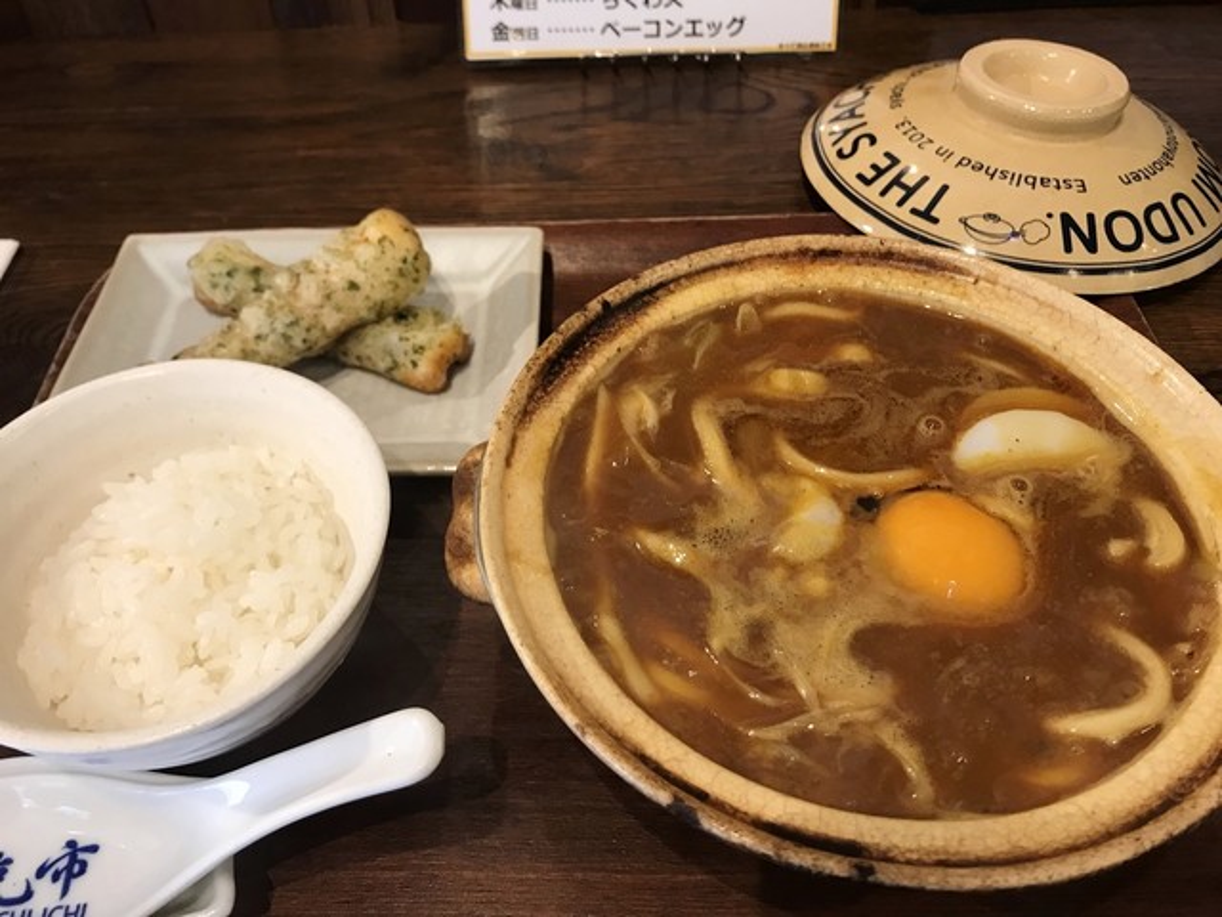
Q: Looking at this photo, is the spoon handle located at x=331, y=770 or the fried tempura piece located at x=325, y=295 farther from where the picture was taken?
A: the fried tempura piece
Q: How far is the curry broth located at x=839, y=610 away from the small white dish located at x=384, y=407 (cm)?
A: 19.2 centimeters
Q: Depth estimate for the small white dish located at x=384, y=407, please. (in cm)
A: 49.5 centimeters
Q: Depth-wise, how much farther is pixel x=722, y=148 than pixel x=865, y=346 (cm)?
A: 18.3 centimeters
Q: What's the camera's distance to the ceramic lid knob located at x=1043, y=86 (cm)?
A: 53.5 centimeters
